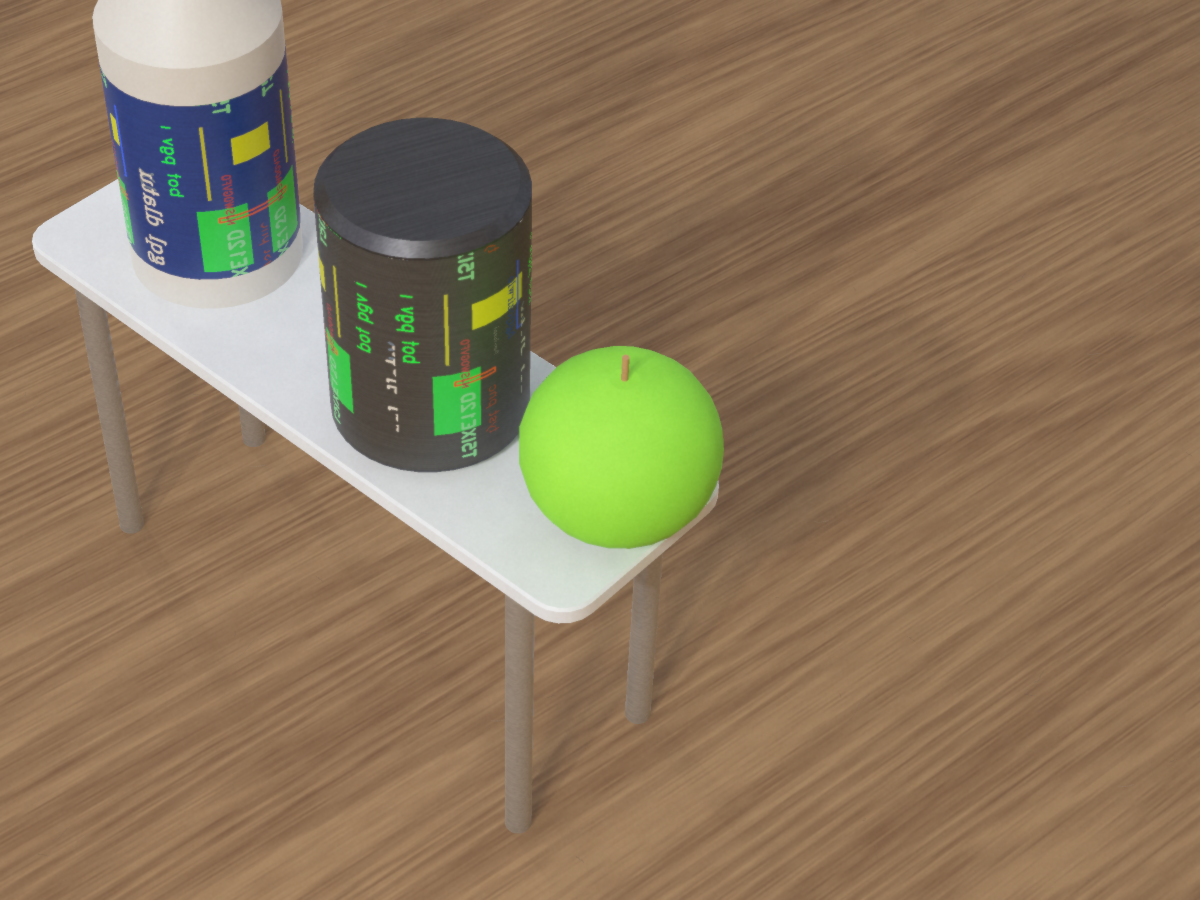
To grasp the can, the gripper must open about 7.2 cm.
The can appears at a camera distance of 72.4 cm.
